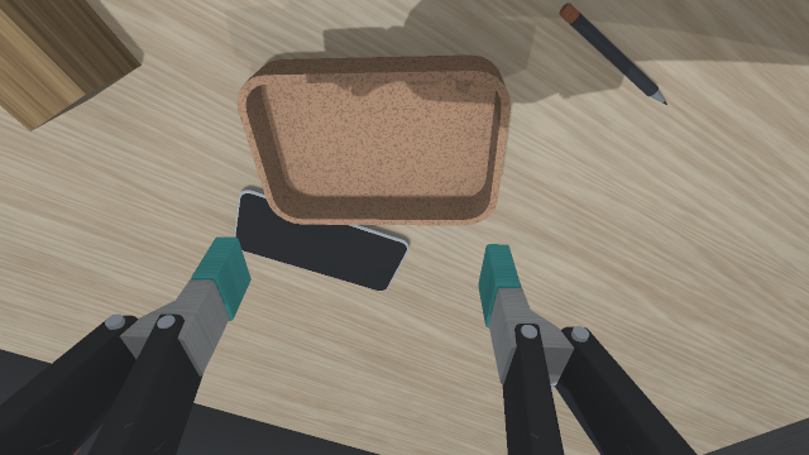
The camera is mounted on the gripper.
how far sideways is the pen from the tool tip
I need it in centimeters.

right 13.9 cm

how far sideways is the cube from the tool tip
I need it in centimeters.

left 17.7 cm

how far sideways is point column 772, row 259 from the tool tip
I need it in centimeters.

right 33.7 cm

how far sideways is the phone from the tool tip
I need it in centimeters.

left 6.2 cm

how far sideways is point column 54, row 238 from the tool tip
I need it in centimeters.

left 32.5 cm

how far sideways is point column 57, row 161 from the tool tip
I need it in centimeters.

left 27.2 cm

